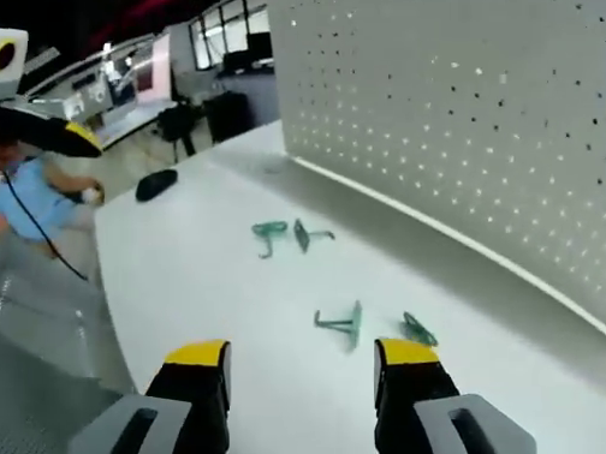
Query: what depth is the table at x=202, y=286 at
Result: About 26.6 cm.
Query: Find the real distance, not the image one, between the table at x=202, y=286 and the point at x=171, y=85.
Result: About 63.8 cm.
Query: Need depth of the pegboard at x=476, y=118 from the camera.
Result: About 19.3 cm.
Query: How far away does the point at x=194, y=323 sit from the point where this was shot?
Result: About 23.0 cm.
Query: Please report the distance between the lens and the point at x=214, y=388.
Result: About 6.7 cm.
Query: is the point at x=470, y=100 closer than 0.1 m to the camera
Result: No.
